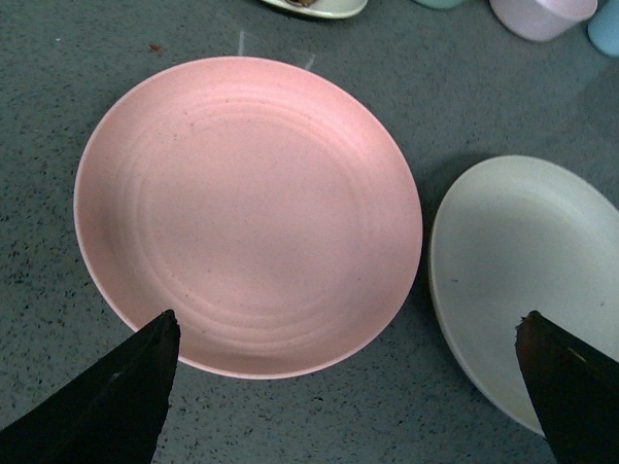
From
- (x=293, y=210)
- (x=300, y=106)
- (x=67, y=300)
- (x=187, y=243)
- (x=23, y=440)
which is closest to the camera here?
(x=23, y=440)

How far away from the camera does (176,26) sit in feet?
1.09

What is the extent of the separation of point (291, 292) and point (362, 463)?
11.2 cm

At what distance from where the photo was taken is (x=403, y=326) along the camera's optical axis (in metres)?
0.28

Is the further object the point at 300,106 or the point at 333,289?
the point at 300,106

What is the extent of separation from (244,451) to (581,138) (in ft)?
1.44

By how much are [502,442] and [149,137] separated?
0.32 metres

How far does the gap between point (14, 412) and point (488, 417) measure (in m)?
0.28

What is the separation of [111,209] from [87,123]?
73 mm

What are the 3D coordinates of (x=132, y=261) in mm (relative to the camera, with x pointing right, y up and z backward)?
(-106, -18, -245)

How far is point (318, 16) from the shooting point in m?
0.38

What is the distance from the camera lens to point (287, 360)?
237mm

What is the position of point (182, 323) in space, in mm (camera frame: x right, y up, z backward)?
(-75, -54, -240)

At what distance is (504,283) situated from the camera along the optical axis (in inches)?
12.54

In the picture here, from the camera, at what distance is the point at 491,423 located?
0.905ft

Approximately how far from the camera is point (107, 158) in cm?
25.4

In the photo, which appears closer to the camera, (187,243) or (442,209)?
(187,243)

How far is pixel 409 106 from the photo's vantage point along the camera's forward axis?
37.2 centimetres

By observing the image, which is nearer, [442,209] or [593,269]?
[442,209]

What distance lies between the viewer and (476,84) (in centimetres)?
41.0

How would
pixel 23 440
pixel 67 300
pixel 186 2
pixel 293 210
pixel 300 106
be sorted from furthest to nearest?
pixel 186 2 → pixel 300 106 → pixel 293 210 → pixel 67 300 → pixel 23 440

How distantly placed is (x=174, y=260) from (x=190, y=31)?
19.7 cm

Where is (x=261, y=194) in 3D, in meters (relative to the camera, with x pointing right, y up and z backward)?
(-0.034, 0.026, -0.292)
